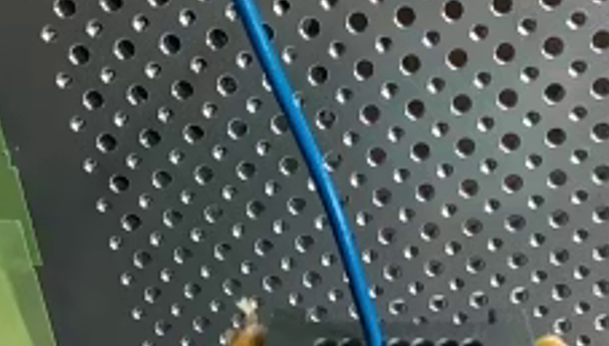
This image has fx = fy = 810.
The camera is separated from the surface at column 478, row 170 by 0.361 m.
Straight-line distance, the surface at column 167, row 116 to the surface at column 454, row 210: 0.137 m.
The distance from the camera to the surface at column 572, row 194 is 0.360 m.
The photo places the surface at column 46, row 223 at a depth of 0.400 m.
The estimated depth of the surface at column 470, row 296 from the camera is 0.386 m.
